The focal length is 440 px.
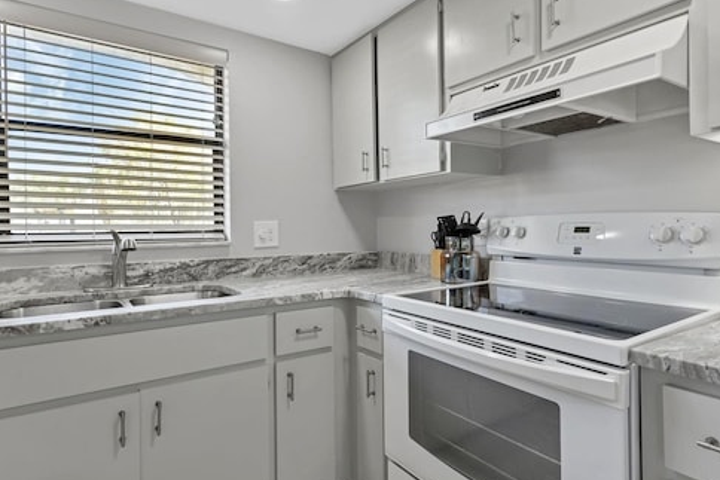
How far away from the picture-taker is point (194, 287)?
2.04m

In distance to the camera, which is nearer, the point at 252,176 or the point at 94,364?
the point at 94,364

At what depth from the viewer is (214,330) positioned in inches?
61.0

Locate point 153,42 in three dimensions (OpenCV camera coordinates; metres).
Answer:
(-0.96, -0.92, 2.00)

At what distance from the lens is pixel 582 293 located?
1.63m

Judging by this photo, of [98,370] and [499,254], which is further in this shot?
[499,254]

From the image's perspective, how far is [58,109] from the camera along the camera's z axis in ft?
5.89

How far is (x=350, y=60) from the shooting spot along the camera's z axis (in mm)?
2361

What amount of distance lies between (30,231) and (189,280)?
2.18 ft

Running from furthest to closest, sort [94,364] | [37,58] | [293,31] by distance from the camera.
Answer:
[293,31] > [37,58] > [94,364]

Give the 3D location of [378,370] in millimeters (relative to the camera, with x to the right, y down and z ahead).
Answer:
(71, 522, 1769)

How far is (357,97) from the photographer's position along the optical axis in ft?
7.57

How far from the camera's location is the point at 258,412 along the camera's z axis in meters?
1.66

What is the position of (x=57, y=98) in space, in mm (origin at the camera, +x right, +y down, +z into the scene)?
(-1270, -592, 1793)

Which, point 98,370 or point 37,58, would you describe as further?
point 37,58

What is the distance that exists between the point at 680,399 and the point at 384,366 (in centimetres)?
93

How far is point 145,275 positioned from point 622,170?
6.50ft

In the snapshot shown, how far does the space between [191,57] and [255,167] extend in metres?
0.60

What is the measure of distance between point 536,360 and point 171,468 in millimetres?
1229

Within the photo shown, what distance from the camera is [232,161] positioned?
2.22 meters

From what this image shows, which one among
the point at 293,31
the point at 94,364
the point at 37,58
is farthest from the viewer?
the point at 293,31

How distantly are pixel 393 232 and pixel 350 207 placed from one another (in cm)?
30

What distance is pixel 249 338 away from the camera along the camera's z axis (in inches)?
64.0
